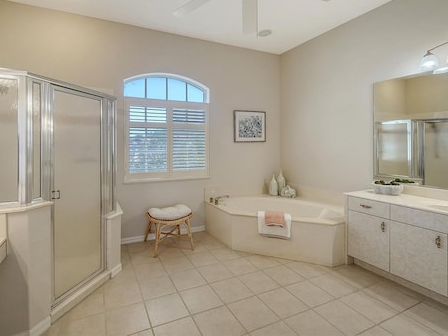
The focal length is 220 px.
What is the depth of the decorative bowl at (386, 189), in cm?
241.0
